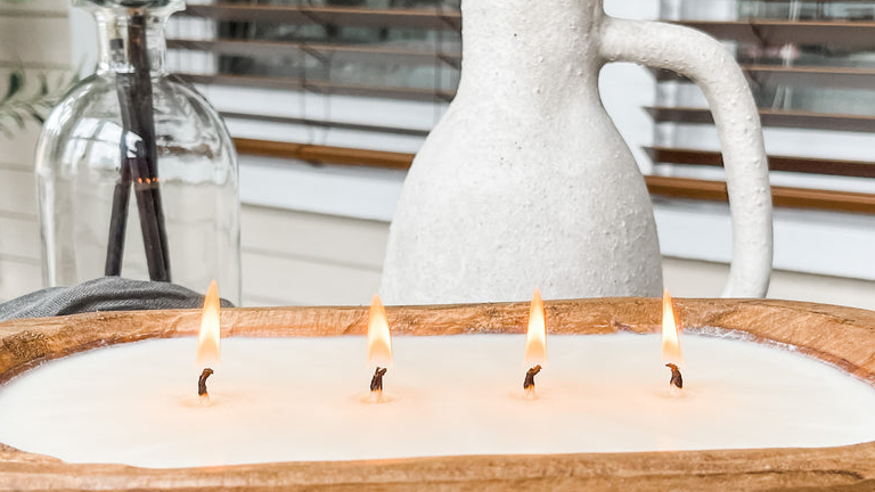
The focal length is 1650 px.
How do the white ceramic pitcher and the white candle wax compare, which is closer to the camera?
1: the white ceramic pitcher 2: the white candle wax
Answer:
2
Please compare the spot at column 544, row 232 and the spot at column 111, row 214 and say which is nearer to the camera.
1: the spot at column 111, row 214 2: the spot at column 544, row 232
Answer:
2
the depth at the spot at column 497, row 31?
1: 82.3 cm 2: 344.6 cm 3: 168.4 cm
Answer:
1
